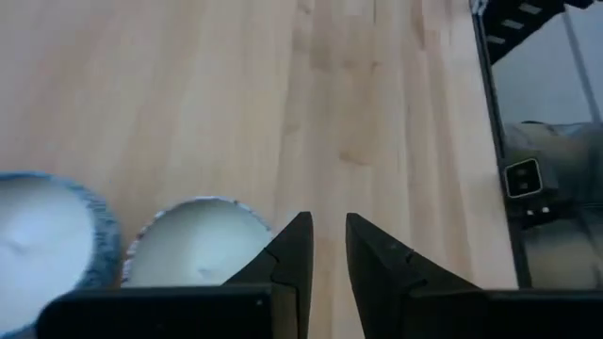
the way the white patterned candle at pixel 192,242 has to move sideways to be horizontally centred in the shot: right.
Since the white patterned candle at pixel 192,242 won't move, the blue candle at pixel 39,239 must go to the right in the image to meet it.
